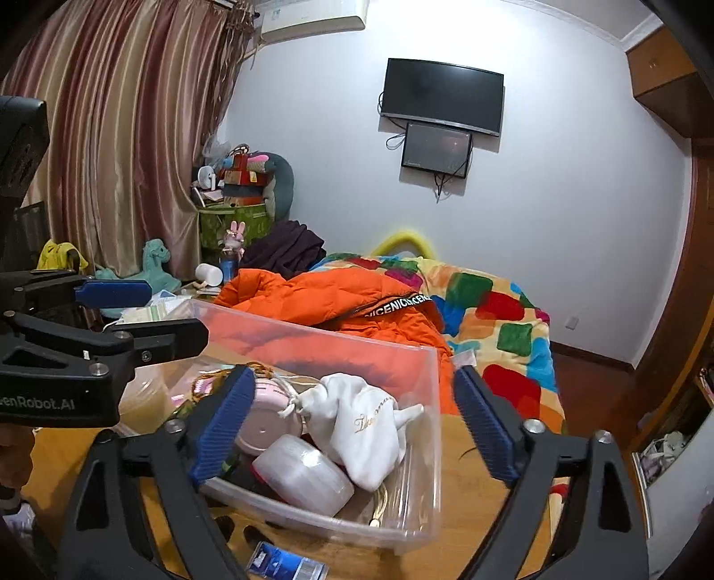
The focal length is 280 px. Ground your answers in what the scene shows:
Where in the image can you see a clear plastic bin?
[429,428]

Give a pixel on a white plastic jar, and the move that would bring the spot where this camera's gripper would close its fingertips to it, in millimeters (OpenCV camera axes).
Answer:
(304,473), offset (-28, 64, 2)

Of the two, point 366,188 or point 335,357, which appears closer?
point 335,357

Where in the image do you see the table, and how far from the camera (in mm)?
(464,451), 221 mm

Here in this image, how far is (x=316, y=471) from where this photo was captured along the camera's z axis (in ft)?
0.437

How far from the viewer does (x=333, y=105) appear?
1533 mm

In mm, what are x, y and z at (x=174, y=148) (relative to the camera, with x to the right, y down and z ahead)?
(-1196, -996, 1379)

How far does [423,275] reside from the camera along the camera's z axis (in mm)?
995

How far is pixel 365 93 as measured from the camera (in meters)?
1.437

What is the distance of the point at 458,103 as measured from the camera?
4.043 feet

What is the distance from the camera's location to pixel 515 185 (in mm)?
1351

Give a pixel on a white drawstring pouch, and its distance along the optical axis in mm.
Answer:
(362, 424), 161 mm

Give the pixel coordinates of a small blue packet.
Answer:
(286,562)

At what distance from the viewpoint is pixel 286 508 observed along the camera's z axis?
0.106 m

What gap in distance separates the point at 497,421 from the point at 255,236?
1850mm

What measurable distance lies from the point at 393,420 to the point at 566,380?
6.022 feet

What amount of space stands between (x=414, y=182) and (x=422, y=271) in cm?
84.0

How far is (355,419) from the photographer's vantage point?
16.3 cm

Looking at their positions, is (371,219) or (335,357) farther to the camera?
(371,219)

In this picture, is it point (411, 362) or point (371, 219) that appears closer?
point (411, 362)

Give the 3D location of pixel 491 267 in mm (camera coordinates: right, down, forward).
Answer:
(896, -183, 1605)

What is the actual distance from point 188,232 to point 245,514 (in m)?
1.944
